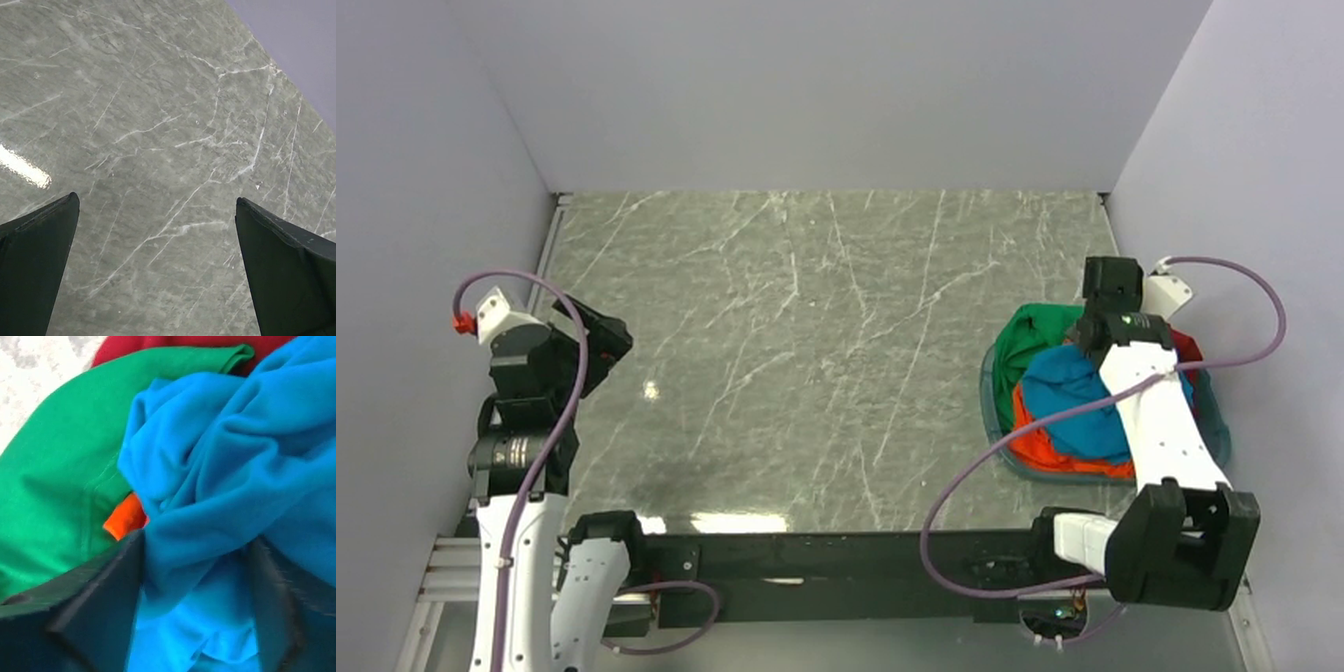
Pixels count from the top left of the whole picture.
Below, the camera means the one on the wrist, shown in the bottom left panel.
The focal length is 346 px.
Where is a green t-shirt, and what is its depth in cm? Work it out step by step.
Pixel: (42, 489)
Edges: (27, 419), (127, 493)
Size in pixels = √((127 - 27)² + (493 - 419)²) = 124 px
True size ≈ 6.4 cm
Depth = focal length × true size / size in pixels = 346 × 6.4 / 124 = 17.9 cm
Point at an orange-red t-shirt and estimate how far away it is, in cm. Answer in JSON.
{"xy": [125, 518], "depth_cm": 19.1}
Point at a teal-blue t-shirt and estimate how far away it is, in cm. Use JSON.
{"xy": [313, 445], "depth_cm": 12.0}
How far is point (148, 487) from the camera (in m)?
0.143
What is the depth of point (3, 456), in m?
0.180
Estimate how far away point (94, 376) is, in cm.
16.8
